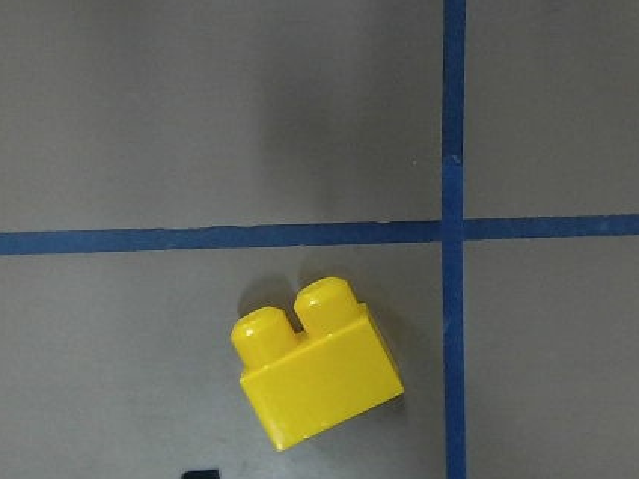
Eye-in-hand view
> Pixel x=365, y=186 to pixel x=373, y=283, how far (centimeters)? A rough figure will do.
5
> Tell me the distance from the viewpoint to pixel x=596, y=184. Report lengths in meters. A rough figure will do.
0.32
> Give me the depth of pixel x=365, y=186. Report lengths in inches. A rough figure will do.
13
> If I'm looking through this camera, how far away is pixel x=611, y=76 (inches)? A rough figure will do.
12
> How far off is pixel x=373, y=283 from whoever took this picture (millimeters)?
330
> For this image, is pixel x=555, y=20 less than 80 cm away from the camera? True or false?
True.
